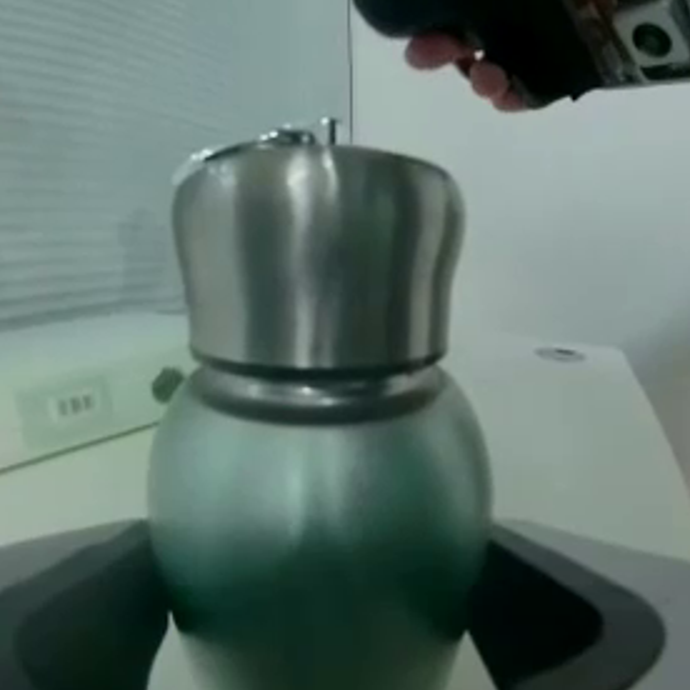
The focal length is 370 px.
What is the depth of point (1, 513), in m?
0.16
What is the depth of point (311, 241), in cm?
6.5
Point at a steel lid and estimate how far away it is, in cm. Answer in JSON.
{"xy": [316, 256], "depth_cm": 6.6}
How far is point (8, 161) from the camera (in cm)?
35.2
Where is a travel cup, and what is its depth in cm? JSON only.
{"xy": [321, 556], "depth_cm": 6.8}
